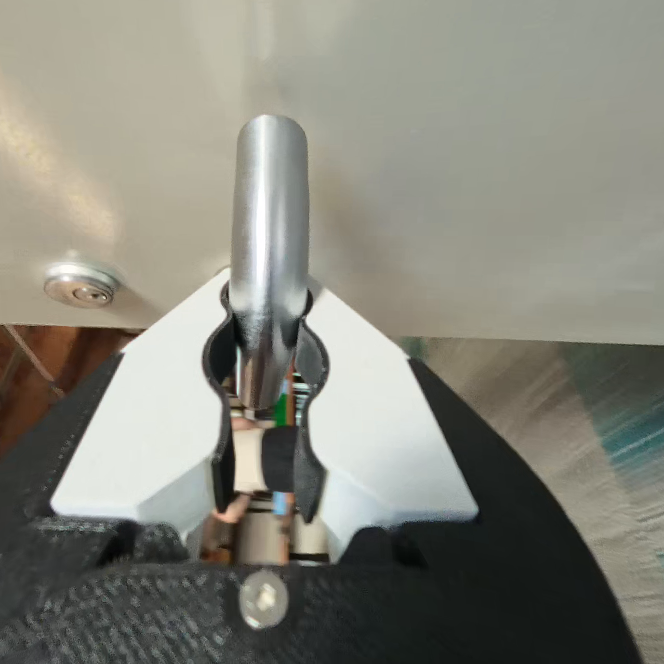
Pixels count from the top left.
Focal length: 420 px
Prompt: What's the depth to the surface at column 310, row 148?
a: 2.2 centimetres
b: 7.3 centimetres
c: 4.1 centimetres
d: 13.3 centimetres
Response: d

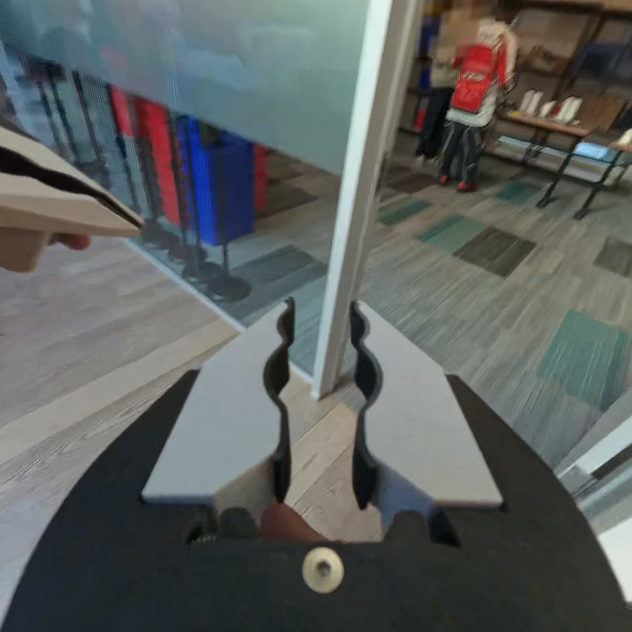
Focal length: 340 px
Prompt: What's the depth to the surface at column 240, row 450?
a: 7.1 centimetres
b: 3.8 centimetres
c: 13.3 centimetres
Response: a

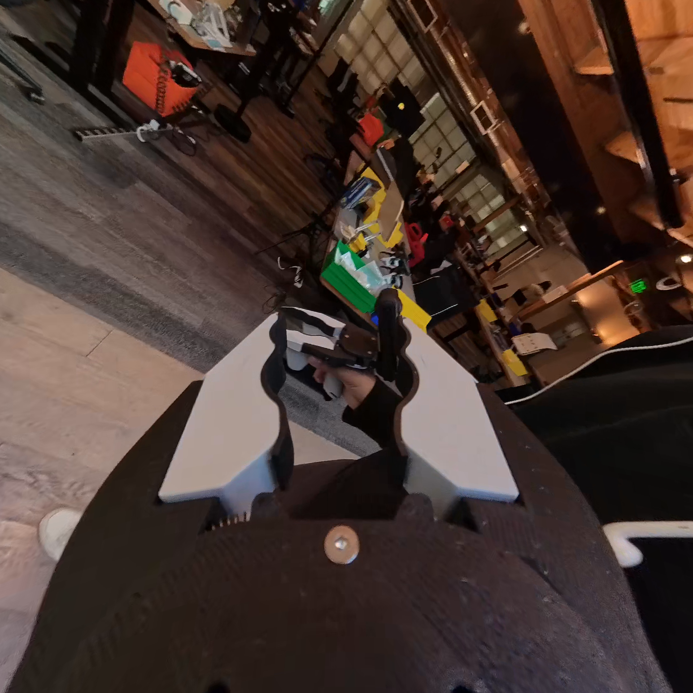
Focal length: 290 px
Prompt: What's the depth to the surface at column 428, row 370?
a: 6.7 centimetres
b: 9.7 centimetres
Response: b

